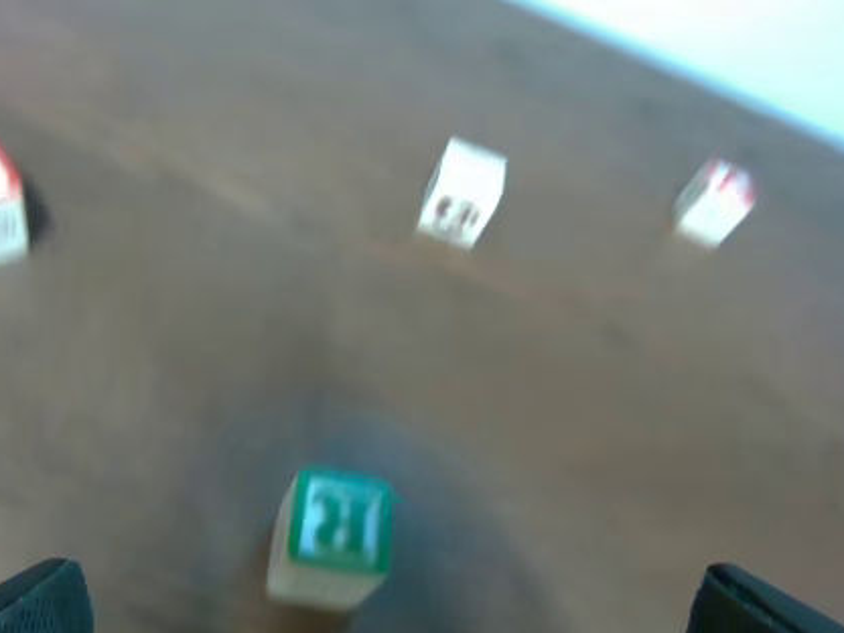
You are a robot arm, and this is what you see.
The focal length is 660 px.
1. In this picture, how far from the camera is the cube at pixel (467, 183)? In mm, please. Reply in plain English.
The distance from the camera to the cube at pixel (467, 183) is 307 mm.
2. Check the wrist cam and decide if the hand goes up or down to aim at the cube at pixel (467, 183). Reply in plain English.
For the fingers to point right at the cube at pixel (467, 183), the wrist-cam view says move up.
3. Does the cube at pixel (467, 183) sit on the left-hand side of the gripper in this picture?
no
